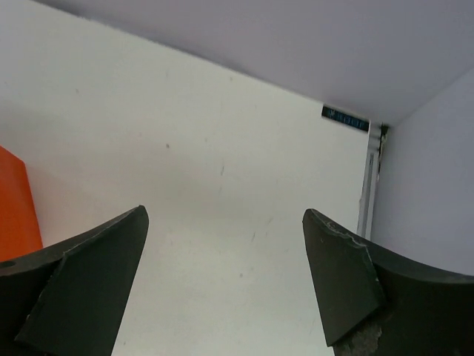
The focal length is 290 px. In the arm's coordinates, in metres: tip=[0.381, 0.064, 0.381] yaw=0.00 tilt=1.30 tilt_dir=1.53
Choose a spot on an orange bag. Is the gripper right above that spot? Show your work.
Orange bag: pixel (20, 237)
Spot straight below the gripper: (199, 278)
Offset right in the image ≈ -0.255 m
Offset up in the image ≈ 0.041 m
Image right, in the arm's axes = (cos(yaw), sin(yaw)) = (cos(0.00), sin(0.00)) = (1.000, 0.000)
Image up, in the arm's axes = (-sin(yaw), cos(yaw)) = (0.000, 1.000)
Move = offset right * image right + offset up * image up = -0.255 * (1.000, 0.000) + 0.041 * (0.000, 1.000) = (-0.255, 0.041) m
New position = tip + move = (0.381, 0.064) + (-0.255, 0.041) = (0.126, 0.105) m
Length of the move = sqrt((-0.255)^2 + 0.041^2) = 0.258 m
Lined up (within 0.02 m)? 0.258 >= 0.02, so no
